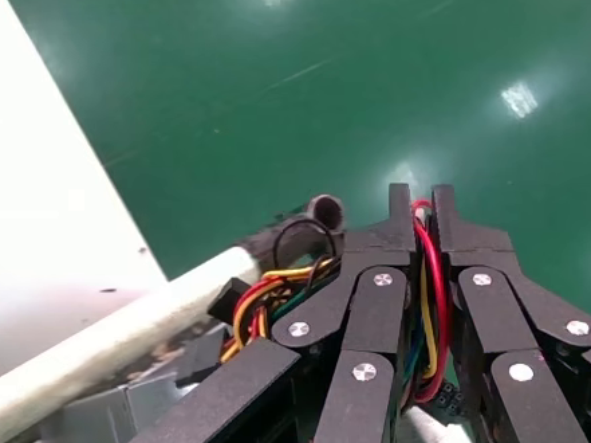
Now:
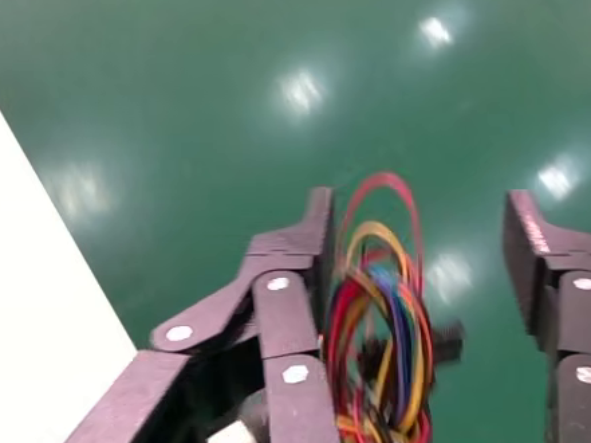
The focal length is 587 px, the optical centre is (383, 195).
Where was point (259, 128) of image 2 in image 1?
[234, 6]
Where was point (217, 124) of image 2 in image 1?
out of view
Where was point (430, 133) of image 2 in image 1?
[409, 31]
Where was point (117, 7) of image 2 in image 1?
out of view
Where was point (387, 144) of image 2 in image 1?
[365, 37]
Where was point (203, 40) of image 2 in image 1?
out of view
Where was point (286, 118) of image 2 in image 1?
out of view
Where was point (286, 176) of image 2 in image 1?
[260, 59]
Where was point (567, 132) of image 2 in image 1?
[543, 45]
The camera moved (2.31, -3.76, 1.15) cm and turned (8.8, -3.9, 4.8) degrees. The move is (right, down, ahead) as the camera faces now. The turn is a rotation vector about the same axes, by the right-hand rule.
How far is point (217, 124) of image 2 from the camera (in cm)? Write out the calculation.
In image 1: out of view, so can't triangulate
Estimated depth: about 142.2 cm
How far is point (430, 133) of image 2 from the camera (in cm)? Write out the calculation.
In image 1: (409, 31)
Lens distortion: small
Corrected for the turn = (409, 31) rotated by (-8.8, 3.9, -4.8) degrees = (438, 121)
Parallax in y = 121 - 133 = -12 px
Pixels from centre = 121 - 195 = -74 px
Depth = (focal length * move down - pixels from centre * move ahead) / parallax = (587 * (-3.76) - (-74) * 1.15) / (-12) = (-2207.12 - (-85.1)) / (-12) = -2122.02 / (-12) = 176.8 cm
